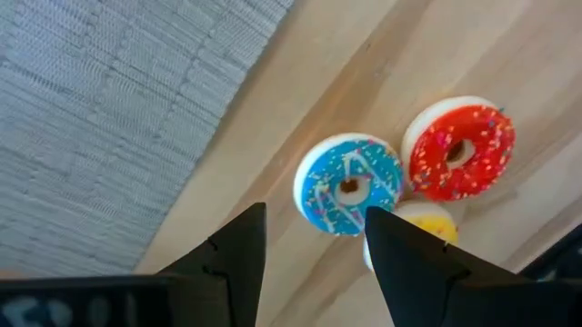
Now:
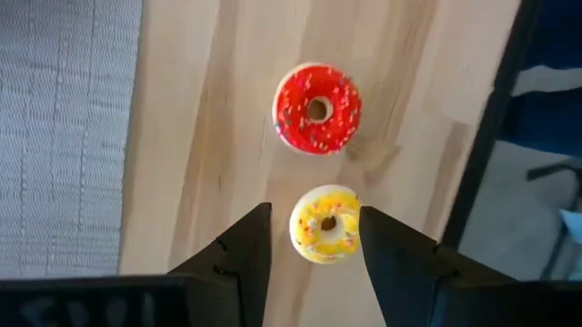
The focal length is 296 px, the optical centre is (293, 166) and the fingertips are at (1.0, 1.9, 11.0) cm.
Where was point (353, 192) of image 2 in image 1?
[453, 221]
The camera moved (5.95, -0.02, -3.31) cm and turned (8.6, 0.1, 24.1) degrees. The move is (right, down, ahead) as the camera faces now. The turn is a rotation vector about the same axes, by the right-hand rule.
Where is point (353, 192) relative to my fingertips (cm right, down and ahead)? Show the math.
Same point in image 1: (453, 221)
Lens distortion: small
Corrected for the turn = (453, 221) rotated by (-8.6, -0.1, -24.1) degrees = (474, 194)
Disparity in x = 474 − 353 = 121 px
Pixels from centre = 474 − 293 = 181 px
Depth = (focal length × move right − pixels from centre × move ahead) ÷ disparity = (296 × 5.95 − 181 × (-3.31)) ÷ 121 = (1761.2 − (-599.11)) ÷ 121 = 2360.31 ÷ 121 = 19.5 cm
Right of the camera = (x − centre x) × depth ÷ focal length = (353 − 293) × 19.5 ÷ 296 = 4.0 cm
Down from the camera = (y − centre y) × depth ÷ focal length = (192 − 166) × 19.5 ÷ 296 = 1.7 cm
Offset = (right, down, depth) − fingertips = (4.0, 1.7, 19.5) − (1.0, 1.9, 11.0) = (3.0, -0.2, 8.5) cm
If I closed now, would that point be between the fingertips? no
